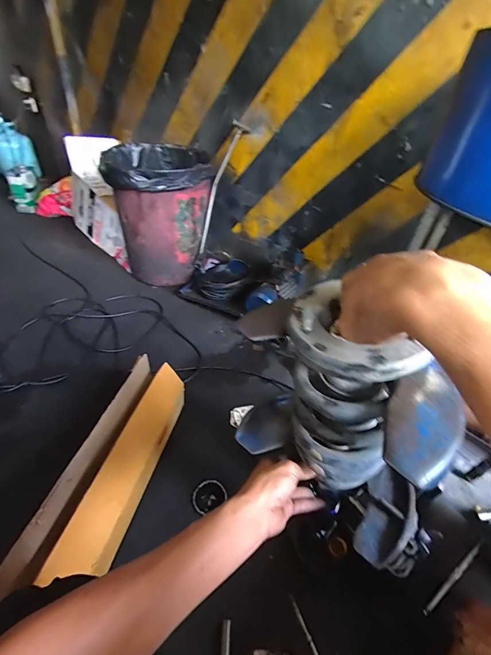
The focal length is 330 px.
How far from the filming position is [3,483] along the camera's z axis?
0.79 meters

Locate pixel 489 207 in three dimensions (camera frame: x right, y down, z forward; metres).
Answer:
(0.486, -0.238, 0.661)

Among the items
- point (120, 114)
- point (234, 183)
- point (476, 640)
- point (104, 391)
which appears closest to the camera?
point (476, 640)

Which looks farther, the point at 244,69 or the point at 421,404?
the point at 244,69

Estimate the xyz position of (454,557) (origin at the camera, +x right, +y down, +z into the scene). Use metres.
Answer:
(0.505, 0.557, 0.804)

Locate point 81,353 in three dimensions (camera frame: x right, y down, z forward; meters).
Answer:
(-0.583, 0.091, 1.181)

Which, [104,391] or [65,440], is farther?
[104,391]

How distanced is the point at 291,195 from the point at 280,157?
0.15 metres

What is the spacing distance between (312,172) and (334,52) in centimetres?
36.4

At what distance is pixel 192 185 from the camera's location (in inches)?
51.93

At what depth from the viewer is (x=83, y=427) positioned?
0.90m

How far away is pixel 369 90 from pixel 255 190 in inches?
22.19

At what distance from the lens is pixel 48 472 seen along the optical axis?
0.80m

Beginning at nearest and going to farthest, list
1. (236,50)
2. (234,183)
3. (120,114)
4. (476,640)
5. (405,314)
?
(405,314) < (476,640) < (236,50) < (234,183) < (120,114)

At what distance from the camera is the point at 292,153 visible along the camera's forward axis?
1.29m

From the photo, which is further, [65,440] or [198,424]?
[198,424]

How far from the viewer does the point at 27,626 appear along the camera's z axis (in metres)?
0.27

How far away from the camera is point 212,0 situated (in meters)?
1.23

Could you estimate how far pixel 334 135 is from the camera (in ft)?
3.86

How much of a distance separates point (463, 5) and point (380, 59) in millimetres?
228

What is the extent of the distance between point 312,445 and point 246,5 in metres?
1.47

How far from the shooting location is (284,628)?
0.68 m

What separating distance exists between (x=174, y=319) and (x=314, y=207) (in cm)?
76.1
